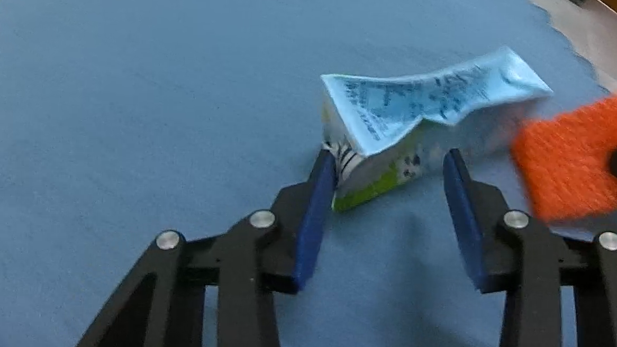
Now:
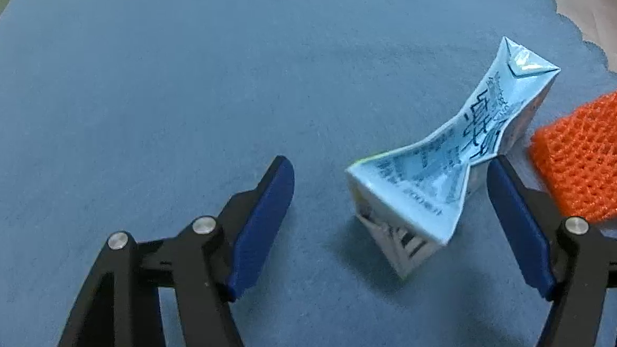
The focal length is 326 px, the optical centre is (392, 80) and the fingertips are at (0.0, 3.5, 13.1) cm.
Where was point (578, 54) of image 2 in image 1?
[568, 67]
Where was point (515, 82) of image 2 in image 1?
[504, 86]
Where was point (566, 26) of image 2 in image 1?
[559, 40]
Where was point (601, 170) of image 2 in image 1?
[579, 171]
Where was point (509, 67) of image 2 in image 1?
[500, 73]
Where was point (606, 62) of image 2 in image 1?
[594, 75]
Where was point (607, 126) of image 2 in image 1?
[588, 131]
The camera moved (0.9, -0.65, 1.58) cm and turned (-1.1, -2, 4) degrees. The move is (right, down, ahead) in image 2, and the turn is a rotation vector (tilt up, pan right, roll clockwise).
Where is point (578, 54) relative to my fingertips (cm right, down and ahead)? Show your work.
In image 1: (568, 67)
Lens distortion: too large to triangulate
Depth ≈ 23.3 cm
Right of the camera ≈ 15.2 cm
Down from the camera ≈ -2.1 cm
Offset = (right, down, depth) - fingertips = (15.2, -2.1, 23.3) - (0.0, 3.5, 13.1) = (15.2, -5.6, 10.2) cm
Between the fingers? no
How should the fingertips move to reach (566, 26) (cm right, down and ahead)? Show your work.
In image 1: (559, 40)
Lens distortion: too large to triangulate
Depth ≈ 25.6 cm
Right of the camera ≈ 15.4 cm
Down from the camera ≈ -4.7 cm
Offset = (right, down, depth) - fingertips = (15.4, -4.7, 25.6) - (0.0, 3.5, 13.1) = (15.4, -8.2, 12.5) cm
Between the fingers? no
